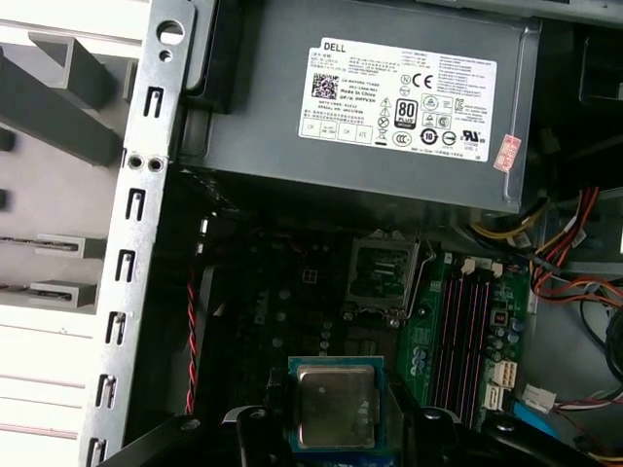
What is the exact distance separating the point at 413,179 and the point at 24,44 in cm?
34.3

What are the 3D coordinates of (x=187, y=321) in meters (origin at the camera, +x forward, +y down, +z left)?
(0.154, 0.033, 0.050)

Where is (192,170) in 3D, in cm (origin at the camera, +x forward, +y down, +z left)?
(16.1, -2.9, 5.0)

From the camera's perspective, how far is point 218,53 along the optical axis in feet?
0.472

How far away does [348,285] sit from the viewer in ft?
0.921

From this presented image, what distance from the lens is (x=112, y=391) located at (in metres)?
0.133

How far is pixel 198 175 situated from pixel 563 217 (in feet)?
0.930

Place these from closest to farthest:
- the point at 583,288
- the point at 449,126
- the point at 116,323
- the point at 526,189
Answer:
the point at 116,323 → the point at 449,126 → the point at 583,288 → the point at 526,189

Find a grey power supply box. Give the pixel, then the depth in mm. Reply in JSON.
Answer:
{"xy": [370, 108], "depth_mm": 155}

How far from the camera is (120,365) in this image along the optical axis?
0.438ft

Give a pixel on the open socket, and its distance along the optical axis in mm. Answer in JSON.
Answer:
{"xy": [382, 278], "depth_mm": 293}

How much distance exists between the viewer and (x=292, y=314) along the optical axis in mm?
289

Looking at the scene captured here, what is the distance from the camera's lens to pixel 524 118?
0.157 metres

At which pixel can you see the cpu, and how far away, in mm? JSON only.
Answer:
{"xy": [336, 403], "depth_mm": 153}

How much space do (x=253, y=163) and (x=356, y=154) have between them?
0.041 m

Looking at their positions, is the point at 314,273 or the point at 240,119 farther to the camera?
the point at 314,273

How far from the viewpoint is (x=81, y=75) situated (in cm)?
27.7

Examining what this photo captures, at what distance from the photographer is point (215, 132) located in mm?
153

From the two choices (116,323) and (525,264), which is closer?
(116,323)
